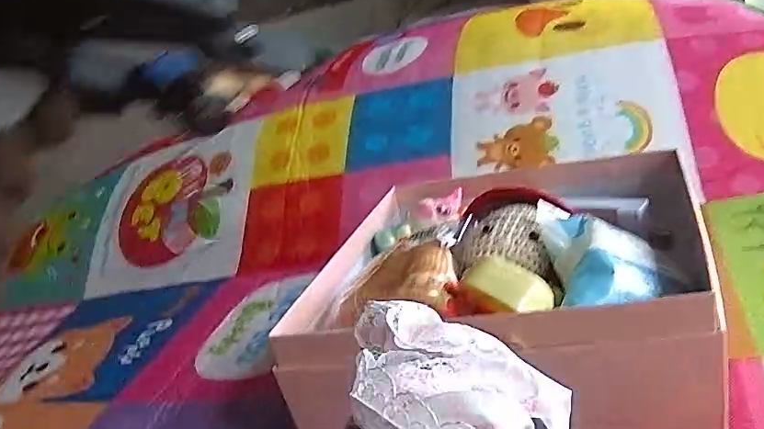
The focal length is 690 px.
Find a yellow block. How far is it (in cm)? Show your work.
Pixel: (512, 283)
Endpoints: (461, 284), (548, 284)
Apparent size = 548 − 461 = 87 px
Physical size ≈ 3.6 cm
Depth = focal length × physical size ÷ apparent size = 690 × 3.6 ÷ 87 = 28.6 cm
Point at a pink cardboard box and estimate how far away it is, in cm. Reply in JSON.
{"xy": [640, 385], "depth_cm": 26.7}
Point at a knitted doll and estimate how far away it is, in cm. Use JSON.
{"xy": [507, 228], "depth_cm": 36.5}
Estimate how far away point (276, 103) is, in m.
0.696
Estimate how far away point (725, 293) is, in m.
0.373
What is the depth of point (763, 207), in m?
0.450
